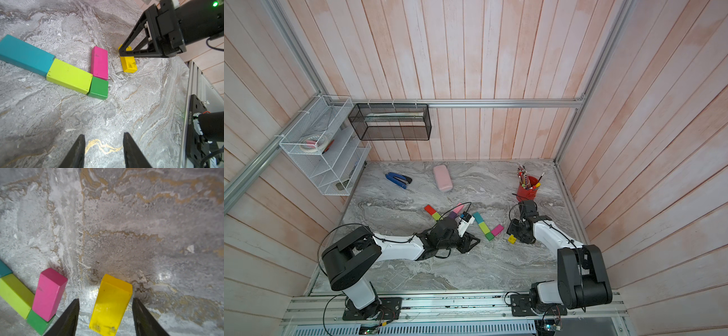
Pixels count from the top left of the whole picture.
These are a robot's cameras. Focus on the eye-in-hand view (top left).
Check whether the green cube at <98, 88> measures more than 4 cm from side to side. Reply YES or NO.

NO

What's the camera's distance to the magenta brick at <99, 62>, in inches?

Estimated at 7.0 in.

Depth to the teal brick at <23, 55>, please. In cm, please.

The teal brick at <23, 55> sits about 12.5 cm away.

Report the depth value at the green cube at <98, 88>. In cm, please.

Around 15.8 cm.

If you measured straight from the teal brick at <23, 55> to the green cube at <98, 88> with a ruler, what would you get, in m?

Straight line: 0.105 m.

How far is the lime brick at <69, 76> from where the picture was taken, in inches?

5.6 in or so.

